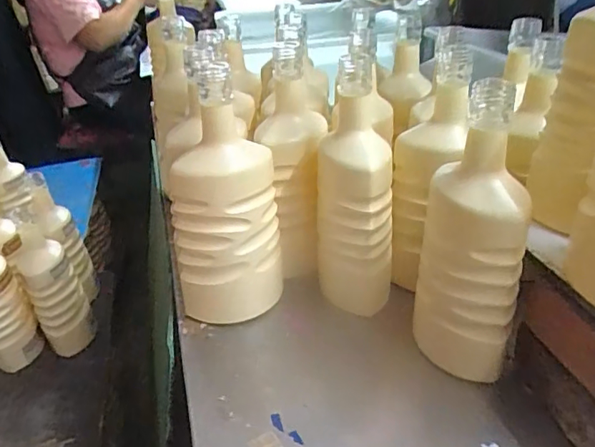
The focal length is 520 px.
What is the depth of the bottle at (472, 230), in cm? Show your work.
Opposite edges: (497, 77), (455, 376)
Physical size ≈ 25.7 cm
Size in the image = √((497 − 455)² + (376 − 77)²) = 302 px
Depth = focal length × physical size ÷ size in the image = 520 × 25.7 ÷ 302 = 44.3 cm
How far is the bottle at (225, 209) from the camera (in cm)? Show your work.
Opposite edges: (210, 63), (234, 322)
Physical size ≈ 26.1 cm
Size in the image = √((234 − 210)² + (322 − 63)²) = 260 px
Depth = focal length × physical size ÷ size in the image = 520 × 26.1 ÷ 260 = 52.2 cm
